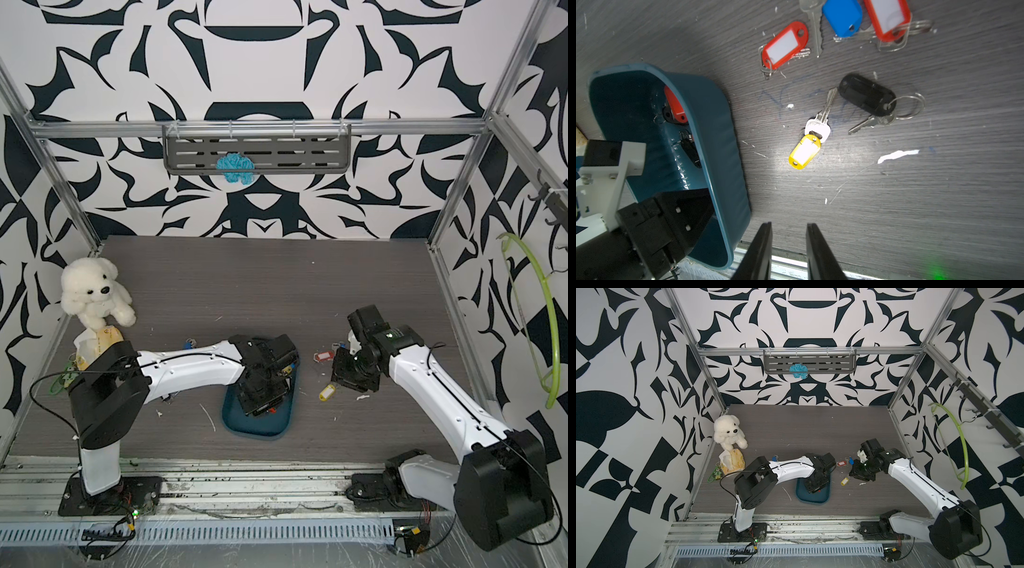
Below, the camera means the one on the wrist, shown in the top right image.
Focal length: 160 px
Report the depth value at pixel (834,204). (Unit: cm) 19.2 centimeters, roughly.
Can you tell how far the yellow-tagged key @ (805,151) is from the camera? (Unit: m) The depth is 0.175 meters.
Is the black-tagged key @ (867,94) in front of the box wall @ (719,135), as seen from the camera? yes
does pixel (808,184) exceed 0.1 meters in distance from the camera yes
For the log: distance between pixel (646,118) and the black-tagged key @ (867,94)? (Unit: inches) About 11.2 inches, straight-line.
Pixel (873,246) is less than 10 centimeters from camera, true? no
